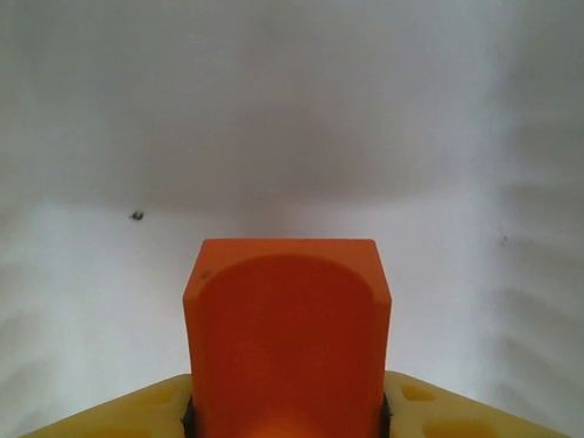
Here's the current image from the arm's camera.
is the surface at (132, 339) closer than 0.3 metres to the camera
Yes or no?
yes

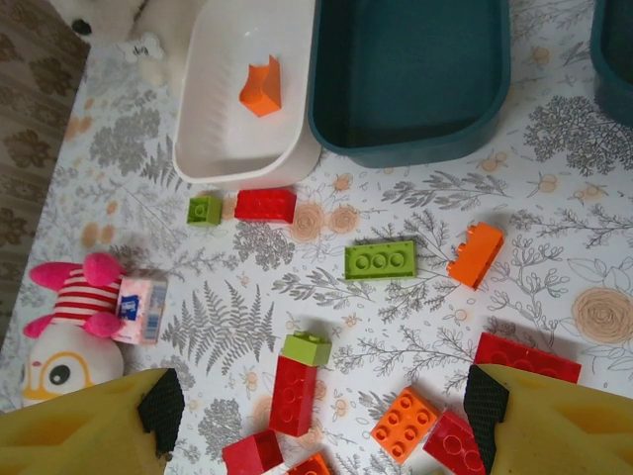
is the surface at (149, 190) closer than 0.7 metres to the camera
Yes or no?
yes

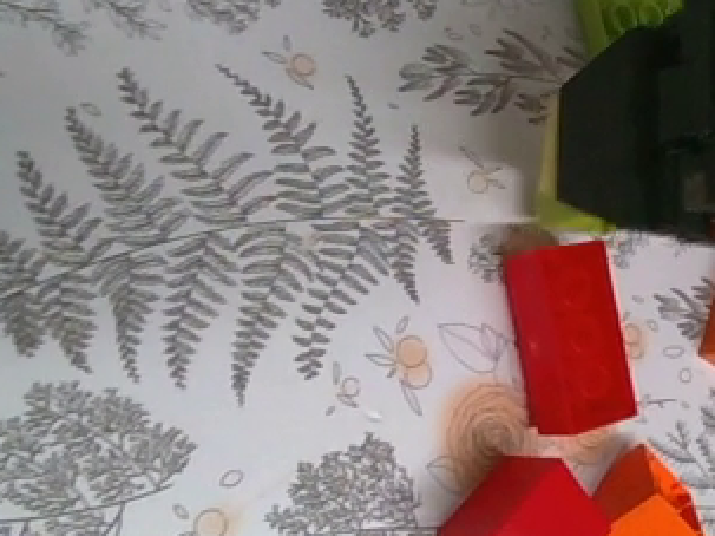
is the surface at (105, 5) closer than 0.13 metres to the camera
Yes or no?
no

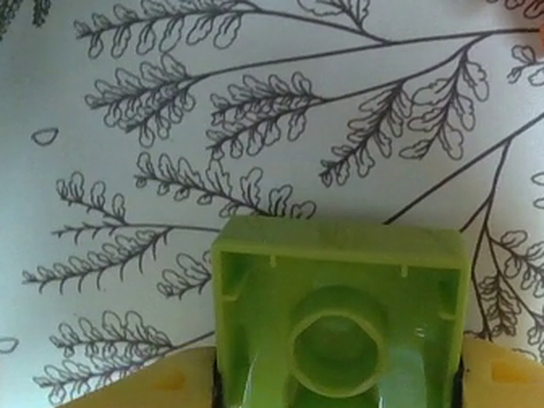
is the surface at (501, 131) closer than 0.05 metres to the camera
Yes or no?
no

